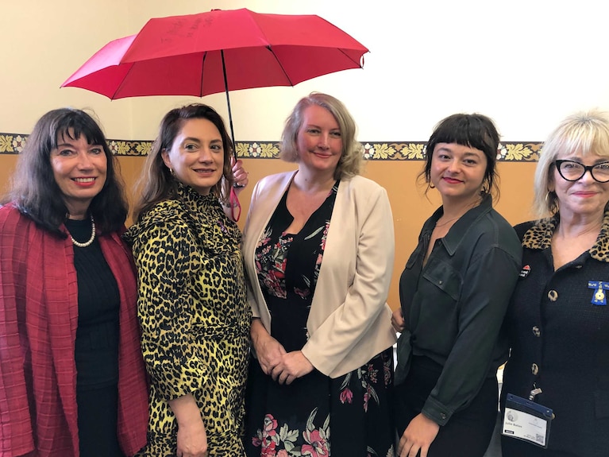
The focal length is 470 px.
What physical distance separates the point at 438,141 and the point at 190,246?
0.80 meters

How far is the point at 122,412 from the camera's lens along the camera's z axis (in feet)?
4.33

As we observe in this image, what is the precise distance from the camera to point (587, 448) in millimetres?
1180

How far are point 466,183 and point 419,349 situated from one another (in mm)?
517

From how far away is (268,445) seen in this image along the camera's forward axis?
4.94ft

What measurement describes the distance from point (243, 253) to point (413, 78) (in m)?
1.55

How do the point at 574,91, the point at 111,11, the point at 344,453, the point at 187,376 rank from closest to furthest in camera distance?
the point at 187,376 < the point at 344,453 < the point at 574,91 < the point at 111,11

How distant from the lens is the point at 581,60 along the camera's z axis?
227 centimetres

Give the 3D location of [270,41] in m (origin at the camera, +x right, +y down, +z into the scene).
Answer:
(-0.09, -0.50, 1.27)

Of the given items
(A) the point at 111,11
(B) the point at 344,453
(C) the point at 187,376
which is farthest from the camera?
(A) the point at 111,11

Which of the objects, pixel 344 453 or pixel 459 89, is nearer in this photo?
pixel 344 453

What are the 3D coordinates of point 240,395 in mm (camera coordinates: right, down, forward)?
(-197, 517, 1474)

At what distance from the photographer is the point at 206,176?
1.41 meters

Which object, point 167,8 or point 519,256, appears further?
point 167,8

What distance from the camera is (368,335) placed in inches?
60.4

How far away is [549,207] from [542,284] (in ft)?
0.86

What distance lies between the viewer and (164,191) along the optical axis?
1442 mm

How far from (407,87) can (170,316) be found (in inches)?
75.3

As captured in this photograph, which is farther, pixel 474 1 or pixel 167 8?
pixel 167 8

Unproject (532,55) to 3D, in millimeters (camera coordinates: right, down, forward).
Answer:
(1143, -868, 2346)

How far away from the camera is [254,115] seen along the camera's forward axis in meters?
2.94

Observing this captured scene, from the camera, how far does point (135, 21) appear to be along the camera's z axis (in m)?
3.15

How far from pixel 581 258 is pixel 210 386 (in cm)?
104
